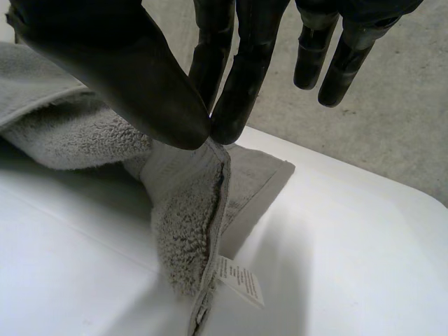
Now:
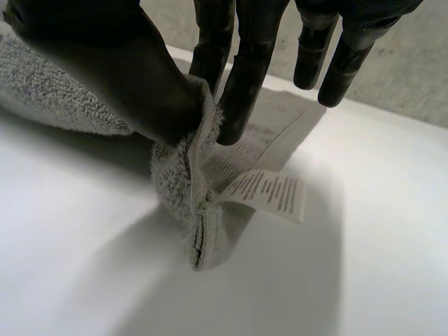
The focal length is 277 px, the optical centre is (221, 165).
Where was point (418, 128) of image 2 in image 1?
[377, 185]
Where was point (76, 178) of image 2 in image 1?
[46, 262]
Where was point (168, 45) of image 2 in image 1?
hidden
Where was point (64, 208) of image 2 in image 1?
[30, 300]
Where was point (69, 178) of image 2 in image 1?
[39, 263]
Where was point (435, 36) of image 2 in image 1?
[389, 103]
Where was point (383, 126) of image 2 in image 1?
[346, 185]
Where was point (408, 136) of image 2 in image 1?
[367, 196]
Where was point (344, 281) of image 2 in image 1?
out of view
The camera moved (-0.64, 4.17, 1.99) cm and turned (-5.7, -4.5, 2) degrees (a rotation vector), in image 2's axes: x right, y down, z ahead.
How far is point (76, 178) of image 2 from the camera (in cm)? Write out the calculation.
Same point in image 1: (46, 262)
Lens distortion: small
With the camera's turn undone = (46, 262) rotated by (5.7, 4.5, -2) degrees = (82, 234)
Shift in y = 234 - 178 = 56 px
Pixels from centre = 234 - 165 = 69 px
Depth = (focal length · move down - pixels from centre · move ahead) / shift = (277 · 4.17 - 69 · 1.99) / 56 = (1155.09 - 137.31) / 56 = 1017.78 / 56 = 18.2 cm
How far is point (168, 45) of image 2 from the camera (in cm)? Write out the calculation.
Same point in image 1: hidden, so can't triangulate
Depth ≈ 72.4 cm
